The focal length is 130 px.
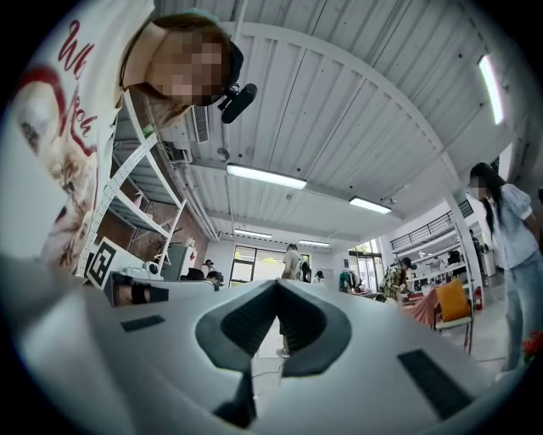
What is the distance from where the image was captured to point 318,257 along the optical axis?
5.669 m

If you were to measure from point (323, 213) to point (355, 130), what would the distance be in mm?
2238

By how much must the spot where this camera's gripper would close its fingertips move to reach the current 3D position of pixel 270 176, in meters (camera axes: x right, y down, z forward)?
(-0.063, -0.651, 1.749)

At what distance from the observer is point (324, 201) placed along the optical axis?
2.908 metres

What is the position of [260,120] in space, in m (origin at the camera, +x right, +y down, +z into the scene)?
(-0.189, -1.293, 1.480)

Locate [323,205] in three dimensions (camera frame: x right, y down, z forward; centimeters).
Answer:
(119.4, -27.5, 301.5)

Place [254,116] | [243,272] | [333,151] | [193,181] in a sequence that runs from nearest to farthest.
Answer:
[254,116] < [333,151] < [193,181] < [243,272]

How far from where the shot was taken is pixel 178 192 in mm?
2414

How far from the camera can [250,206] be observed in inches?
130.87

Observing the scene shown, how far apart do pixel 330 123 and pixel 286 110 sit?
613mm

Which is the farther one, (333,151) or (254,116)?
(333,151)

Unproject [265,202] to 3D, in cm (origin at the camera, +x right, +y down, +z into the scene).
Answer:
(-22.2, -34.0, 314.0)

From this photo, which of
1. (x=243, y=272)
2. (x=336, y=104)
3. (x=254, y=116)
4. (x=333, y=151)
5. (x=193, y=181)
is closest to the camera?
(x=336, y=104)

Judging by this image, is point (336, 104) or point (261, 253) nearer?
point (336, 104)

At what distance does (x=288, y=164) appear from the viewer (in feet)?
6.903

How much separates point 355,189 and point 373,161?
0.759 metres

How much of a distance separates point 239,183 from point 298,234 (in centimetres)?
300.6

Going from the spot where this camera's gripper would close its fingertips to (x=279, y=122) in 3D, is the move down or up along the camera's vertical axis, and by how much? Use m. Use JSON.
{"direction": "up", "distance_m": 1.314}

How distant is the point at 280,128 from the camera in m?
1.576

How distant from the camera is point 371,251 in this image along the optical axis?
6495 mm

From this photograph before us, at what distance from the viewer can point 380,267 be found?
6.134m

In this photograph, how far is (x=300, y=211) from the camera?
3.368 meters

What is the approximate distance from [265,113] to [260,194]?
5.692 feet

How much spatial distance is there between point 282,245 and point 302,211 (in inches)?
119.20

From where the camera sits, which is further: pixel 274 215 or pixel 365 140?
pixel 274 215

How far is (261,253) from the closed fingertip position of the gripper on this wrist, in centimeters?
573.7

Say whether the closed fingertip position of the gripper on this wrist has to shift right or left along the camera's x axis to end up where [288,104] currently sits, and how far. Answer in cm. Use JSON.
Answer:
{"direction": "right", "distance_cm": 17.8}
